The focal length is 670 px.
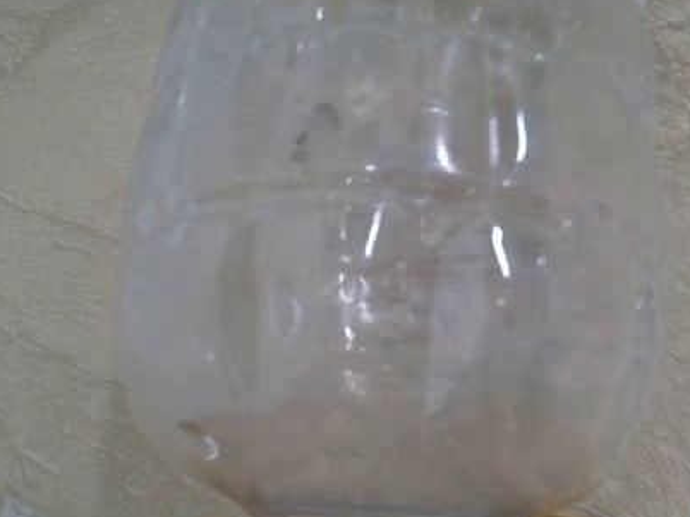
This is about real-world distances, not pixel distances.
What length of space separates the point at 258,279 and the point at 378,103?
0.033 meters

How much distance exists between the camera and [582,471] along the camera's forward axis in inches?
3.48

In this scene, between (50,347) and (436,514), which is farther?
(50,347)

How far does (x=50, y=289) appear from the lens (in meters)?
0.154

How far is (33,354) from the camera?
14.8cm

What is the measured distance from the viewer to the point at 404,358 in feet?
0.251

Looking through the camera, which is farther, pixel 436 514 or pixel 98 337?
pixel 98 337

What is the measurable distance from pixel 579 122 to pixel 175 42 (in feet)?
0.320

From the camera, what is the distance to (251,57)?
0.371 feet

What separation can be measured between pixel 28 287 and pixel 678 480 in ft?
0.458

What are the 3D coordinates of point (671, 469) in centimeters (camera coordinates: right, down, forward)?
(4.6, 2.9, 8.9)

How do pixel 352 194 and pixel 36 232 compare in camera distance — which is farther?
pixel 36 232

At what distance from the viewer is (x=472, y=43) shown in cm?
10.9

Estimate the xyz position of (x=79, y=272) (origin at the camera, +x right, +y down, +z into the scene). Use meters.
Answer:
(-0.059, 0.003, 0.152)

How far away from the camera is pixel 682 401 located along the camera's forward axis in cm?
9.2

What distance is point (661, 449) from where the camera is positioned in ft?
0.298

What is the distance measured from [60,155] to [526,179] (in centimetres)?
12.3
